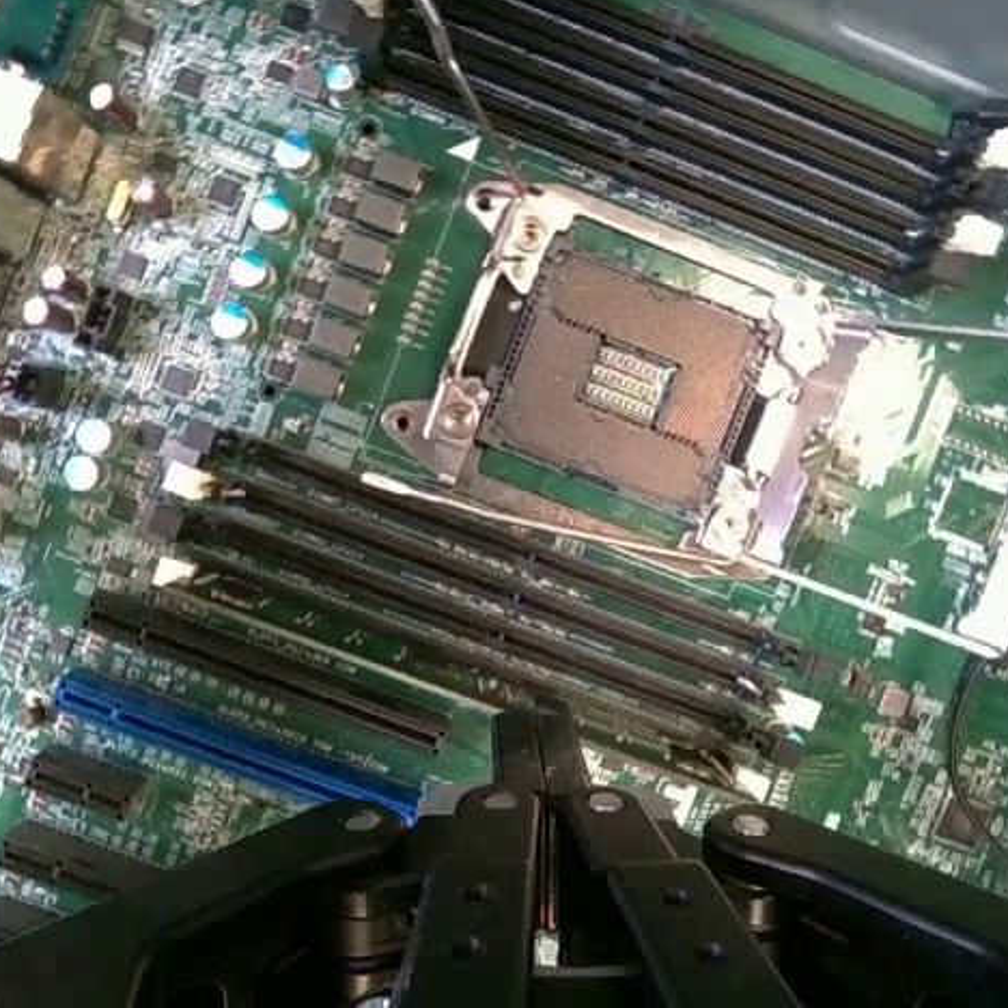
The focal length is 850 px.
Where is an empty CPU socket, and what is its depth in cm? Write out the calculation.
Pixel: (632, 371)
Endpoints: (516, 339), (740, 423)
Size in pixels = sqrt((740 - 516)**2 + (423 - 339)**2) = 239 px
True size ~ 5.7 cm
Depth = focal length * true size / size in pixels = 850 * 5.7 / 239 = 20.3 cm
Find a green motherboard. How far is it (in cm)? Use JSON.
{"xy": [214, 298], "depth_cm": 20.2}
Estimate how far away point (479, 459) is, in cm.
20.5
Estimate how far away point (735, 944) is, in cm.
7.6
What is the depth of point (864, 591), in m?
0.208
